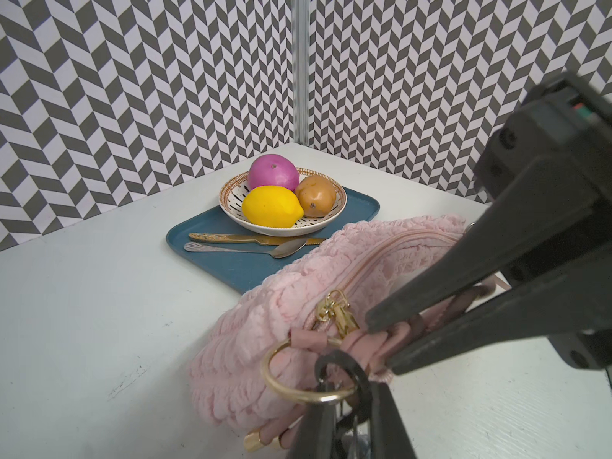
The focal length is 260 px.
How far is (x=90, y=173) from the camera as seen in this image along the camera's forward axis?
415mm

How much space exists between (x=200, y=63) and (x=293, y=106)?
0.275 m

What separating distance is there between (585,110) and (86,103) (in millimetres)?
515

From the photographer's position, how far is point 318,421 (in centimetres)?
6.6

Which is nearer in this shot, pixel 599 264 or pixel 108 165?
pixel 599 264

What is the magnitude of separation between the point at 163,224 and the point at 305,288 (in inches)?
14.01

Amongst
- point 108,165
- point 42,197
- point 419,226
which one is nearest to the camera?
point 419,226

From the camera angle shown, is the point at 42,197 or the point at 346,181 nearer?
the point at 42,197

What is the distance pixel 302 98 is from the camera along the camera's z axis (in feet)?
2.311

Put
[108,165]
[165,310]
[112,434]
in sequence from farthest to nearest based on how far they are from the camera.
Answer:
1. [108,165]
2. [165,310]
3. [112,434]

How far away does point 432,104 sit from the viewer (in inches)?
21.62

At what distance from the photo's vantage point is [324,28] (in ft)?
2.057

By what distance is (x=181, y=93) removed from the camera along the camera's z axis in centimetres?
48.0

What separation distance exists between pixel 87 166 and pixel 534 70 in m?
0.745

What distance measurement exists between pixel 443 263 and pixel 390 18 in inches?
24.94

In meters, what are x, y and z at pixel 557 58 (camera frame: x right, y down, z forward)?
(0.429, -0.275, 0.411)

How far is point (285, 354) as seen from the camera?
11.8 cm

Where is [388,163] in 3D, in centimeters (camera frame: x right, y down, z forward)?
(21.8, -15.8, 65.8)

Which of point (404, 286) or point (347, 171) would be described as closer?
point (404, 286)

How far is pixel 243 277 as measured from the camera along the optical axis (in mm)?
322

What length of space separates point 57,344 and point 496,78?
73.4cm

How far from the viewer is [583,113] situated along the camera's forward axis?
78 millimetres

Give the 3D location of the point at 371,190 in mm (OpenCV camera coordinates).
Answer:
(141, -75, 530)
